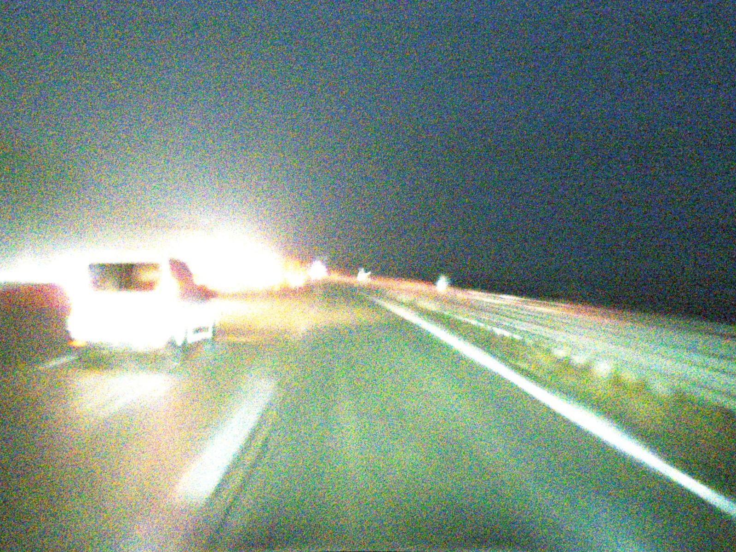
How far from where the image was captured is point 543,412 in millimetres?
8312

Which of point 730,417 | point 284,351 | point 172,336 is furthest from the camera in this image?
point 284,351

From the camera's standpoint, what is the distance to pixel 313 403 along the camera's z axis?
8720mm

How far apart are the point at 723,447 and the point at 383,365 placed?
6.83 metres

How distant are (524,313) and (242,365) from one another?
577 centimetres

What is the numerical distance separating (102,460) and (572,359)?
8.05m

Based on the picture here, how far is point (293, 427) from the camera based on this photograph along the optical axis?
751 centimetres

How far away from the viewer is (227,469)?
597 centimetres

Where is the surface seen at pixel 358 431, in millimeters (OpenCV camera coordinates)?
(-96, 1449, 7283)

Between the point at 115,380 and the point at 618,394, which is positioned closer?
the point at 618,394

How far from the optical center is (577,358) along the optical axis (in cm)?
1210

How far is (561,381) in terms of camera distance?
11.0 meters

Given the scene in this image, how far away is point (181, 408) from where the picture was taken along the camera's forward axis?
839 cm

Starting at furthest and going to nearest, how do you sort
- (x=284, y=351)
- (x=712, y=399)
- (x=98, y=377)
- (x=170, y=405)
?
(x=284, y=351)
(x=98, y=377)
(x=170, y=405)
(x=712, y=399)

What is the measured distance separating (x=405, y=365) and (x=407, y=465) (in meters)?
6.60

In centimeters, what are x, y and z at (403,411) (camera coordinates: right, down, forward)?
(39, 142, 815)

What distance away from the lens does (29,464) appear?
231 inches

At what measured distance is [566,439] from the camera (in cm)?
709

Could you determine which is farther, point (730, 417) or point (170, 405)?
point (170, 405)

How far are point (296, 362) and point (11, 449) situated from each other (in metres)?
6.32

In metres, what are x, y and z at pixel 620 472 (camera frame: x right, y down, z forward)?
(2.03, 1.51, 6.00)

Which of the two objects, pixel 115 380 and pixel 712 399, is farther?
pixel 115 380

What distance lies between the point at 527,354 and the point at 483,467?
7.50m
